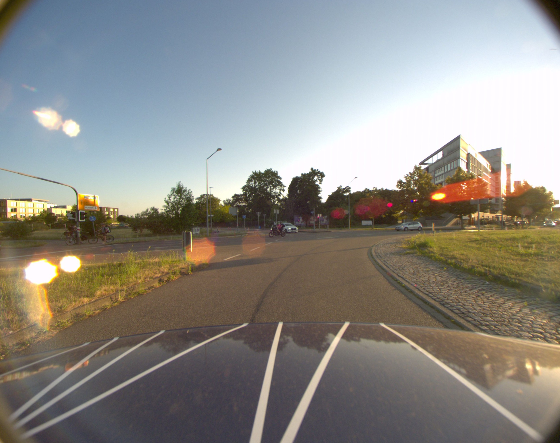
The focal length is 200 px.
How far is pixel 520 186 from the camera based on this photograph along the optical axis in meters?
50.8

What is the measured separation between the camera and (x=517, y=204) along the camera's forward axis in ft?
167

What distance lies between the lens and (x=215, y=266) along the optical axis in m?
7.67

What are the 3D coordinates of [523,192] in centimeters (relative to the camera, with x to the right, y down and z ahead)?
(6167, -800, 5006)

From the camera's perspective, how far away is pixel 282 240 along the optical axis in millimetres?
17908

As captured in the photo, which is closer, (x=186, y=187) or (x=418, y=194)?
(x=186, y=187)

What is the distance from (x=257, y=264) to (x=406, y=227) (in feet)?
103

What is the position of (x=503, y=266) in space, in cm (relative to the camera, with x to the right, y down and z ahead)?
(633, 122, 561)

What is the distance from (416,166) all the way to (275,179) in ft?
124

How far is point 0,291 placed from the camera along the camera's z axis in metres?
4.52

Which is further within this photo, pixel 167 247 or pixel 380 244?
pixel 167 247

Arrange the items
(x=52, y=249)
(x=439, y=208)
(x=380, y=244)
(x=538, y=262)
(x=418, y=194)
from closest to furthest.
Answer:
(x=538, y=262), (x=380, y=244), (x=52, y=249), (x=439, y=208), (x=418, y=194)

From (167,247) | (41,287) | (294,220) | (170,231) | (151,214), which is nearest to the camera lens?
(41,287)

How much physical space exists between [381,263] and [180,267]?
23.4 feet

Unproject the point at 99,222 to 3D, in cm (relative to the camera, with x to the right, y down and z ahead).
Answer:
(-2319, -20, 2511)

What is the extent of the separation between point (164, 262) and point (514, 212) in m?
78.5

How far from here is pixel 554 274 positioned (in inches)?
186

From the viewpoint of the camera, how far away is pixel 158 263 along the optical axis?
6.28 m

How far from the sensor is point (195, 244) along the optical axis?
16.6 meters

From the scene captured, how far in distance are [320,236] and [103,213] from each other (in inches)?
1080

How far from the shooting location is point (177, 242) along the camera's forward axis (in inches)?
755

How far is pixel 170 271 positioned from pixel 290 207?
152 ft

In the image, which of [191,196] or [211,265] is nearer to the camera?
[211,265]
